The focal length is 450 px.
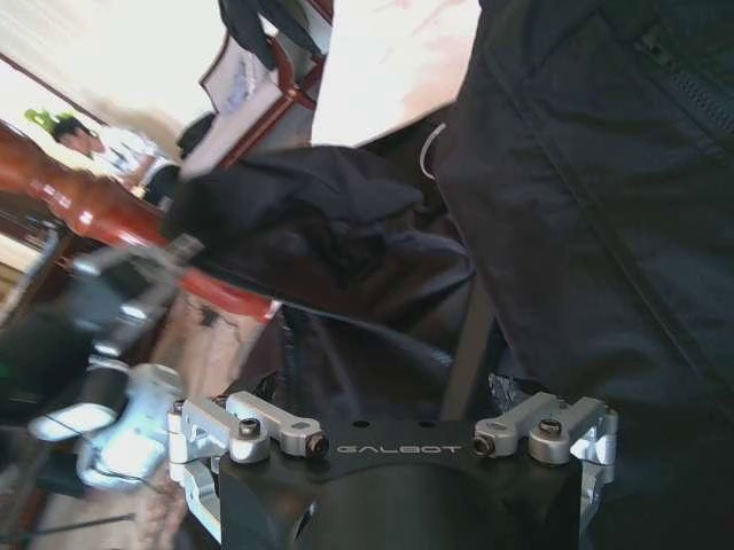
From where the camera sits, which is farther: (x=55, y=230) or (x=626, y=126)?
(x=55, y=230)

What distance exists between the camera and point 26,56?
3526 mm

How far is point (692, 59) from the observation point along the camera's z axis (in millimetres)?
229

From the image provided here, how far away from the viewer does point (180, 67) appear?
11.535 feet

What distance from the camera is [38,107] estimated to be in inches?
152.41

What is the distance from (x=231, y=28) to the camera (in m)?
2.607

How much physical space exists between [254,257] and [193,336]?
2470mm

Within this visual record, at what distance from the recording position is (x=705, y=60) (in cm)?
22.4

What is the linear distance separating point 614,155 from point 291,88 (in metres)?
2.888

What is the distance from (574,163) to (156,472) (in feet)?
7.527

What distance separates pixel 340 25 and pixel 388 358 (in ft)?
3.101

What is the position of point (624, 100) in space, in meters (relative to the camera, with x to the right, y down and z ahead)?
(0.144, -0.098, 0.245)

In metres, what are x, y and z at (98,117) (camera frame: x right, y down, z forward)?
(-2.306, -1.403, 3.884)

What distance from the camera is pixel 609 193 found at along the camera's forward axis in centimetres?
23.5

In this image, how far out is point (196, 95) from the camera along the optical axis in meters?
3.686

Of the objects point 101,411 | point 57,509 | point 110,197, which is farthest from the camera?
point 57,509

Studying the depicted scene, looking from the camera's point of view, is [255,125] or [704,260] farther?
[255,125]
